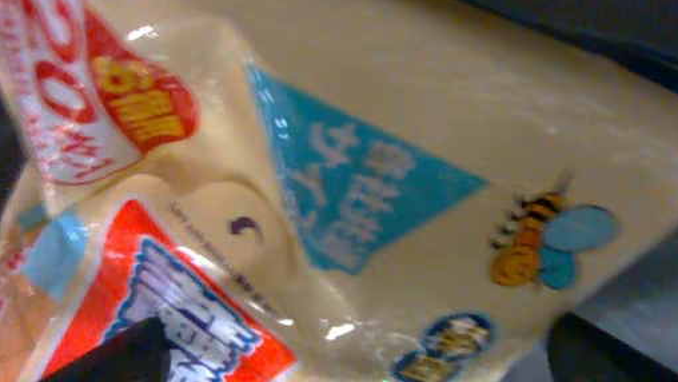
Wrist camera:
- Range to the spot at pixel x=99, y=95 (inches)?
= 3.2
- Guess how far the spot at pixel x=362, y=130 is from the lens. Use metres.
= 0.075
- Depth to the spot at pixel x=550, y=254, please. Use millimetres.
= 82
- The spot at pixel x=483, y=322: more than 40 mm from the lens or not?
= yes
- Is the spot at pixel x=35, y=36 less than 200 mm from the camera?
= yes
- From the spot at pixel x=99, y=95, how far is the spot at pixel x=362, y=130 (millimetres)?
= 48
